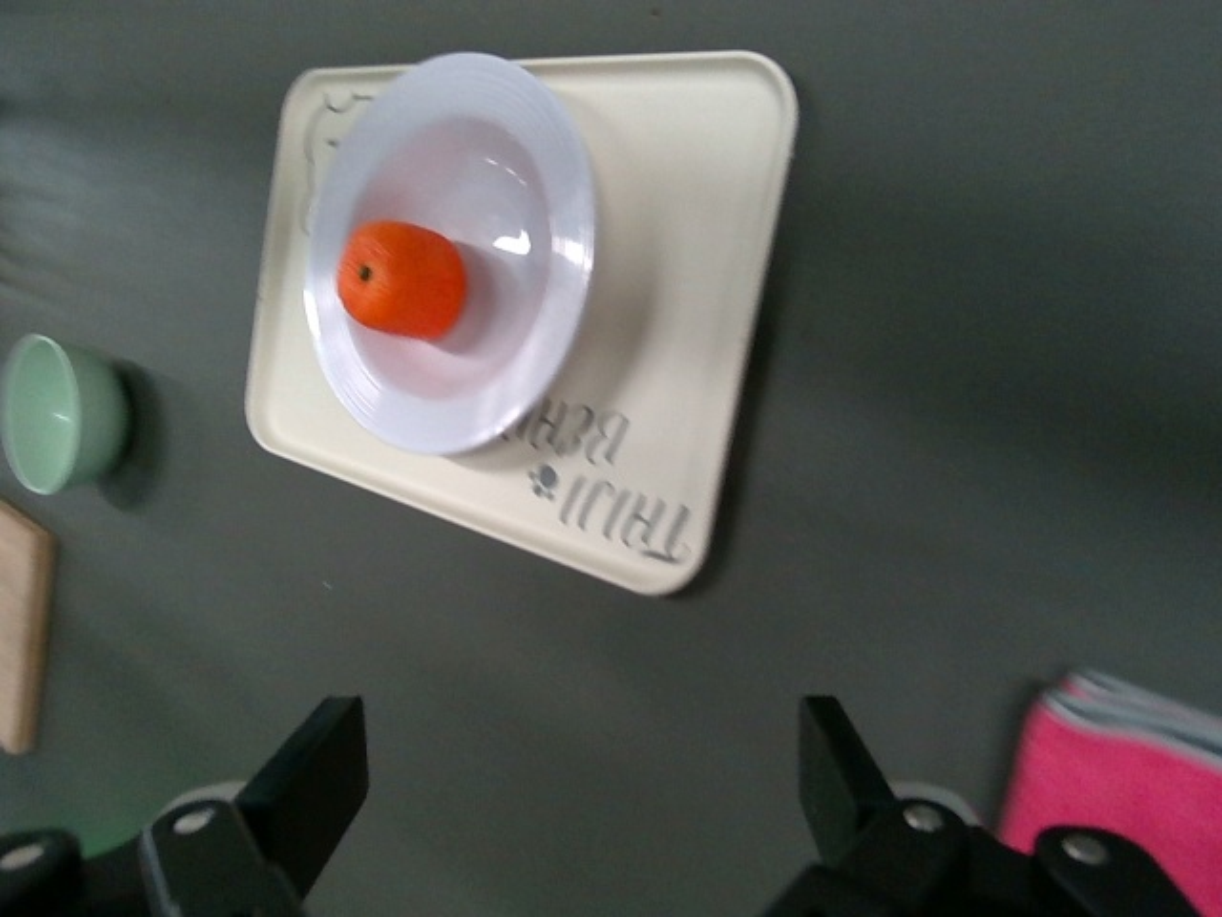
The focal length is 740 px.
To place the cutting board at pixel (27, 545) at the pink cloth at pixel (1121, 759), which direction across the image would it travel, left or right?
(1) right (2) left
(1)
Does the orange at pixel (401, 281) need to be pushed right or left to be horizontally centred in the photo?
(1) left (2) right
(2)
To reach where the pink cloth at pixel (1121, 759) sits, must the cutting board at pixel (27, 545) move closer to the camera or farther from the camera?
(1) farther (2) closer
(2)
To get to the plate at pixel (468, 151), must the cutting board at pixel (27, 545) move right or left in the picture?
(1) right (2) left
(1)
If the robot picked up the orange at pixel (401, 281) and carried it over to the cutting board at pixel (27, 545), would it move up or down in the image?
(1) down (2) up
(1)
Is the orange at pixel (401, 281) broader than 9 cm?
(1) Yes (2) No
(2)
